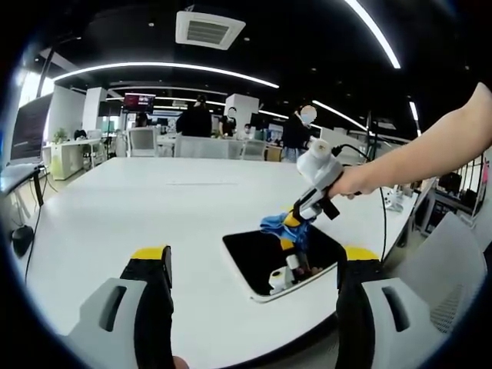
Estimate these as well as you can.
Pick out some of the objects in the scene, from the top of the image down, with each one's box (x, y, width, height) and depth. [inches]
black monitor: [123, 94, 32, 19], 79.5 in
black monitor: [251, 113, 17, 17], 176.3 in
white office chair: [127, 128, 31, 29], 66.5 in
white office chair: [175, 135, 54, 24], 45.2 in
white office chair: [241, 140, 26, 21], 131.6 in

